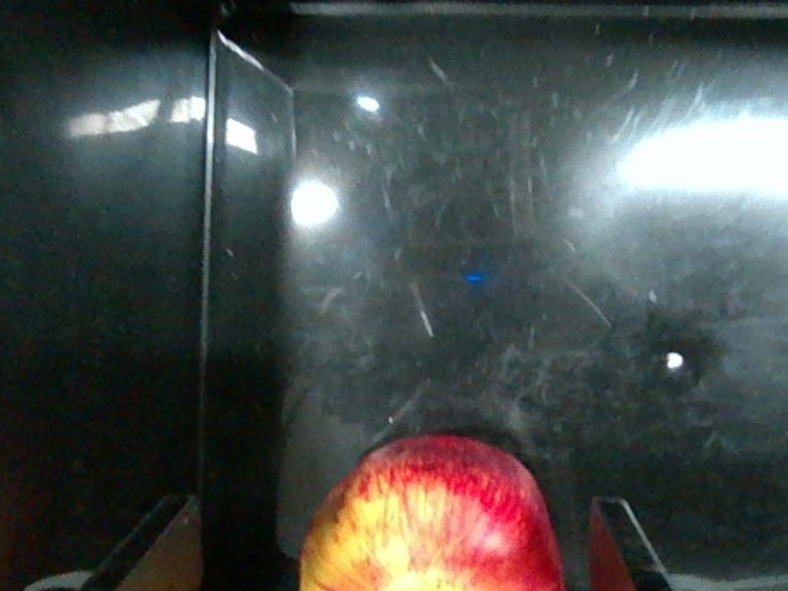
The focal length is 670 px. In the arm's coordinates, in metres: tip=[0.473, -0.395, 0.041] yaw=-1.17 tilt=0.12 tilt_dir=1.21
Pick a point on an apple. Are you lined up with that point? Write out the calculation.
Apple: at (429, 569)
Spot straight below the gripper: (395, 537)
Error right in the image ≈ 0.011 m
Error up in the image ≈ 0.001 m
Image right, in the arm's axes = (cos(yaw), sin(yaw)) = (cos(-1.17), sin(-1.17)) = (0.390, -0.921)
Image up, in the arm's axes = (-sin(yaw), cos(yaw)) = (0.921, 0.390)
Move = error right × image right + error up × image up = 0.011 × (0.390, -0.921) + 0.001 × (0.921, 0.390) = (0.005, -0.010) m
Target = tip + move = (0.473, -0.395) + (0.005, -0.010) = (0.478, -0.405) m
Length of the move = √(0.005² + (-0.010)²) = 0.011 m
Lined up (within 0.02 m)? 0.011 < 0.02, so yes
